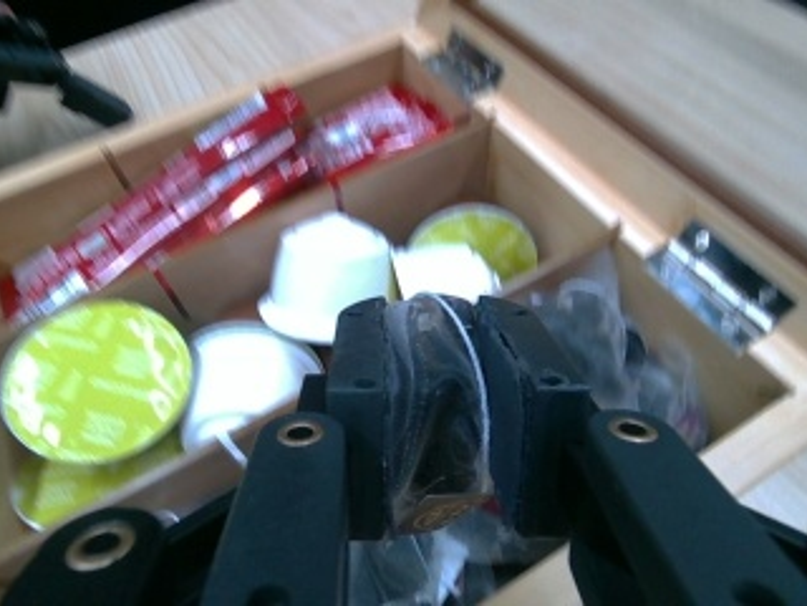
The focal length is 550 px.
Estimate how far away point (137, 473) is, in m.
0.17
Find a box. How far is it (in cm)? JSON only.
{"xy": [558, 150], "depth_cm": 20.1}
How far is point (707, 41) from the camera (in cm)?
35.6
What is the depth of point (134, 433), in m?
0.16
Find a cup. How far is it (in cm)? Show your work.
Pixel: (331, 258)
Edges: (309, 343), (350, 218)
Apparent span = √((350 − 309)² + (343 − 218)²) = 132 px
Real span ≈ 4.5 cm
Depth = focal length × real span ÷ apparent span = 550 × 4.5 ÷ 132 = 18.8 cm
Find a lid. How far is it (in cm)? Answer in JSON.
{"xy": [755, 94], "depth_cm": 32.4}
